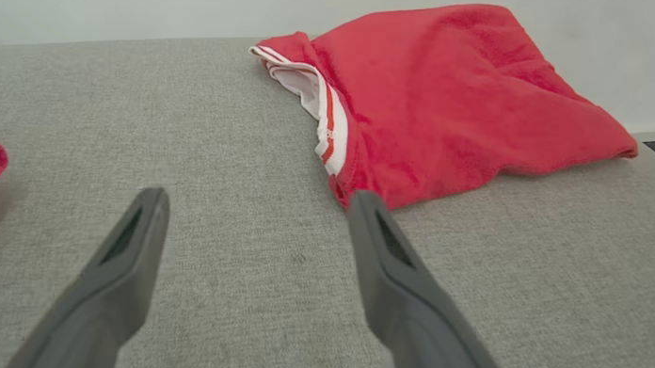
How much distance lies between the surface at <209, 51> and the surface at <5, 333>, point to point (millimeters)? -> Somewhere around 281 mm.
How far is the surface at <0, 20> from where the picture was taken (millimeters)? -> That's 537 mm.
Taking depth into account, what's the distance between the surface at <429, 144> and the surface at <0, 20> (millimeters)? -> I get 590 mm.
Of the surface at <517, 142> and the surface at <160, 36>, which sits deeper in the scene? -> The more distant is the surface at <160, 36>.
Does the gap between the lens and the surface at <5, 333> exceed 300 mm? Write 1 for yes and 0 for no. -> 0
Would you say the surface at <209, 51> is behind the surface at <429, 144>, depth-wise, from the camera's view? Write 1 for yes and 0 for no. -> 1
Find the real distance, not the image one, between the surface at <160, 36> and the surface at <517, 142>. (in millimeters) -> Approximately 502 mm.
